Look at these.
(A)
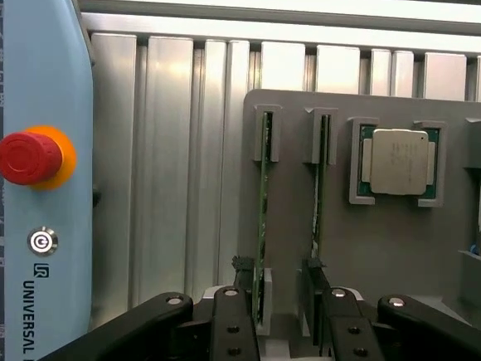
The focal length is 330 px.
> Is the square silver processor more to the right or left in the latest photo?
right
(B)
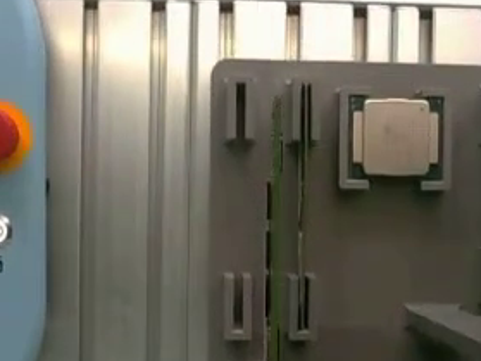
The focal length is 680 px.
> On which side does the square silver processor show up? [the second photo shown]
right
